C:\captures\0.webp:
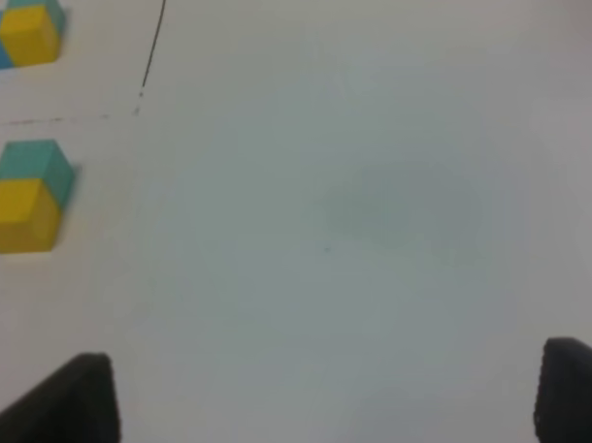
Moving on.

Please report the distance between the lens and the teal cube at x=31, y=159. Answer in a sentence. The photo places the teal cube at x=31, y=159 at a depth of 36.5 cm.
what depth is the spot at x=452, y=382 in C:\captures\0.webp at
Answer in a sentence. Relative to the camera, the spot at x=452, y=382 in C:\captures\0.webp sits at a depth of 28.7 cm.
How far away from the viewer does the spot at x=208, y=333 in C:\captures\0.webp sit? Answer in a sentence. Along the camera's viewing axis, the spot at x=208, y=333 in C:\captures\0.webp is 31.5 cm out.
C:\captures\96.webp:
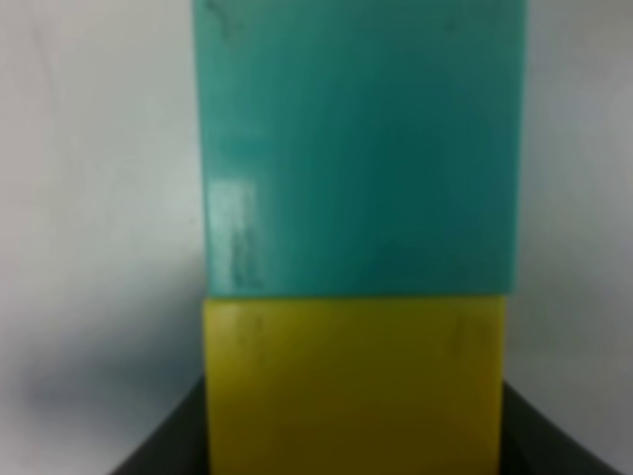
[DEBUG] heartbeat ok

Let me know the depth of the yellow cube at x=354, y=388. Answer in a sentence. From the lens, the yellow cube at x=354, y=388 is about 8.8 cm away.
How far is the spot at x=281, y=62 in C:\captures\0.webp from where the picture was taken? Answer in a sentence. The spot at x=281, y=62 in C:\captures\0.webp is at a depth of 44.4 cm.
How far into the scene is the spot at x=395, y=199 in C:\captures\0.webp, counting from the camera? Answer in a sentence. Seen from the camera, the spot at x=395, y=199 in C:\captures\0.webp lies at a depth of 35.7 cm.
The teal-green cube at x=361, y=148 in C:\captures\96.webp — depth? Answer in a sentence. The camera is separated from the teal-green cube at x=361, y=148 in C:\captures\96.webp by 8.3 cm.
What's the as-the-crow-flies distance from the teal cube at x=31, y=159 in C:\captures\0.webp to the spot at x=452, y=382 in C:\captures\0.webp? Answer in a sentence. A string stretched from the teal cube at x=31, y=159 in C:\captures\0.webp to the spot at x=452, y=382 in C:\captures\0.webp would measure 27.8 cm.
